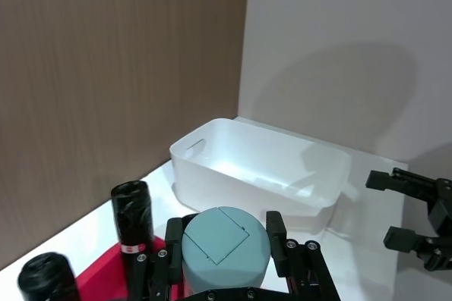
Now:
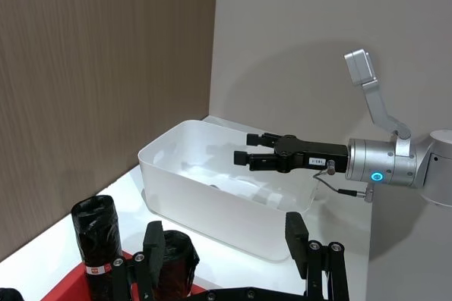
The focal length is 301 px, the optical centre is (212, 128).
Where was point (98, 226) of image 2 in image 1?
[134, 207]
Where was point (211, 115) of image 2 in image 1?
[240, 116]
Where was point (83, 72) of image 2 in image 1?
[122, 70]
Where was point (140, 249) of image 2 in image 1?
hidden
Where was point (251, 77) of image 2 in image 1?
[280, 77]
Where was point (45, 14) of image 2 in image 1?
[89, 16]
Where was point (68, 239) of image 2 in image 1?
[105, 225]
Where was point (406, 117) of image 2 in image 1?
[445, 116]
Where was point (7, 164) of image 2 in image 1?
[54, 152]
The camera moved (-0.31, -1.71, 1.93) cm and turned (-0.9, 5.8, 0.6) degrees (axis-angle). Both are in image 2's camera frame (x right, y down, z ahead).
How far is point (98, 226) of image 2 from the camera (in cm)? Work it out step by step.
Match in image 1: (134, 207)
Lens distortion: small
Corrected for the turn = (134, 207) rotated by (0.9, -5.8, -0.6) degrees = (102, 205)
Shift in y = 205 - 226 = -21 px
Pixels from centre = 205 - 128 = 77 px
Depth = (focal length · move down - pixels from centre · move ahead) / shift = (301 · (-1.71) - 77 · 1.93) / (-21) = (-514.71 - 148.61) / (-21) = -663.32 / (-21) = 31.6 cm
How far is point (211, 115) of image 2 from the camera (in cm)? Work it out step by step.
Match in image 1: (240, 116)
Lens distortion: small
Corrected for the turn = (240, 116) rotated by (0.9, -5.8, -0.6) degrees = (209, 111)
Shift in y = 111 - 115 = -4 px, too small to triangulate
Depth ≈ 94.2 cm
